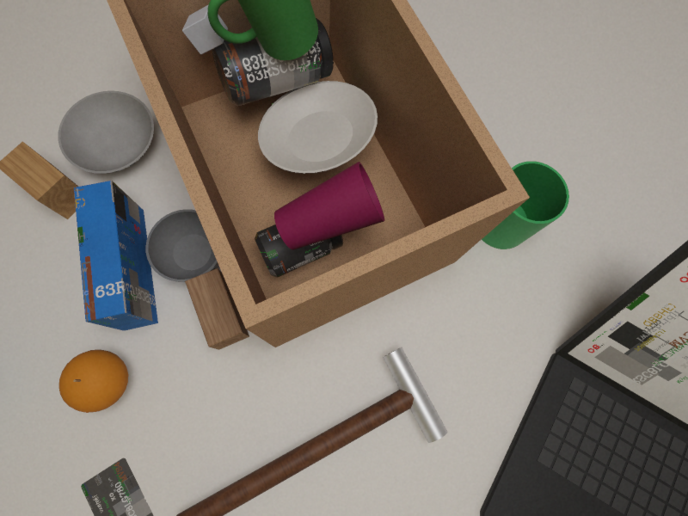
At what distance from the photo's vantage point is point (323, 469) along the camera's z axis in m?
0.515

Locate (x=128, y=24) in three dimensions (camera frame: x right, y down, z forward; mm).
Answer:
(-198, -214, 404)

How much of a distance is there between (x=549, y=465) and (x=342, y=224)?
37.2 cm

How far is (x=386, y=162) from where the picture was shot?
2.035ft

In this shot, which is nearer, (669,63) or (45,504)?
(45,504)

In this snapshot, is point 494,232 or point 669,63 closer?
point 494,232

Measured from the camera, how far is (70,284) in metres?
0.558

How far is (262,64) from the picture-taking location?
507mm

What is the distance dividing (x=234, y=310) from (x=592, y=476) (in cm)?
46.1

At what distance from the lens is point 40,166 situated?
1.735 feet

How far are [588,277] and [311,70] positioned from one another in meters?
0.451

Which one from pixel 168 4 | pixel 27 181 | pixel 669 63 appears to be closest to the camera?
pixel 168 4

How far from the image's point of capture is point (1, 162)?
0.528m

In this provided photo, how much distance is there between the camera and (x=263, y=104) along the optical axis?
0.635 metres

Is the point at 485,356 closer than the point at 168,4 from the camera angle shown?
No

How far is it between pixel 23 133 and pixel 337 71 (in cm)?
44.8

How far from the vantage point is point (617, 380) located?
535 millimetres

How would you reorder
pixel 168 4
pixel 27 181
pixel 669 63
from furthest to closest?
pixel 669 63
pixel 27 181
pixel 168 4

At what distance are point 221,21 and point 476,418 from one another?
1.816ft

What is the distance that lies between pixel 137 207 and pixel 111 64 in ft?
0.805

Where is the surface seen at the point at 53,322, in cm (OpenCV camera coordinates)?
(-35.9, 7.9, 54.5)

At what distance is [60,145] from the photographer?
574 mm

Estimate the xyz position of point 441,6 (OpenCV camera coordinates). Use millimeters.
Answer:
(155, -400, 700)
